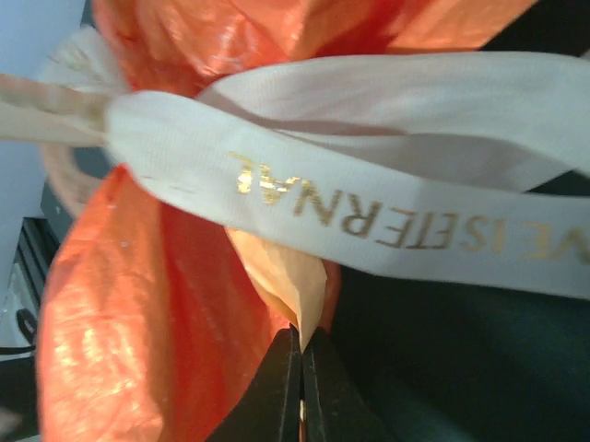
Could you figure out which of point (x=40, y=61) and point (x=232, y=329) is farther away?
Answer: Point (x=40, y=61).
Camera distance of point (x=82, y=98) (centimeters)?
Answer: 8.8 cm.
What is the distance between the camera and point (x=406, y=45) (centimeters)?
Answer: 8.7 cm.
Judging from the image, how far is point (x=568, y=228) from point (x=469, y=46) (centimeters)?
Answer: 5.1 cm.
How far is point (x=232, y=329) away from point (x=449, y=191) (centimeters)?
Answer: 7.1 cm.
